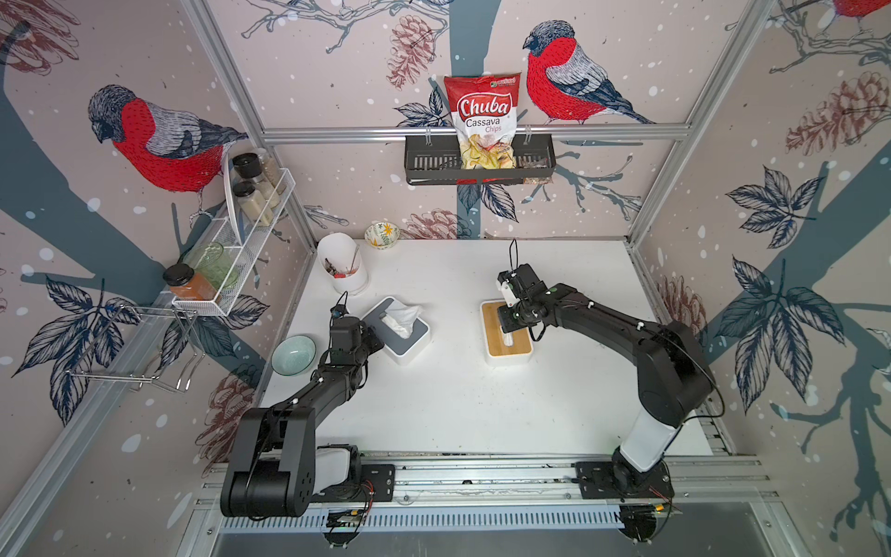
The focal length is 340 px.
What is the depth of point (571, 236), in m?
1.273
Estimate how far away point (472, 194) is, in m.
1.148
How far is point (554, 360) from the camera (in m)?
0.931
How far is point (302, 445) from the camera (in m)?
0.431
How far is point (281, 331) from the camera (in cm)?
105.2
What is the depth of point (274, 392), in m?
0.887
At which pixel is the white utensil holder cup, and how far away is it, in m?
(339, 254), 1.009 m
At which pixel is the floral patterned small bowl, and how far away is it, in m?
(380, 235), 1.227 m
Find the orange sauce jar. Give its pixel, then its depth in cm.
(188, 285), 60.5 cm
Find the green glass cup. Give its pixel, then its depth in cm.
(213, 264), 66.3 cm
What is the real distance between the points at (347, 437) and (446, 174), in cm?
70.8
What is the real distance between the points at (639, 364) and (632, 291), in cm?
67.9
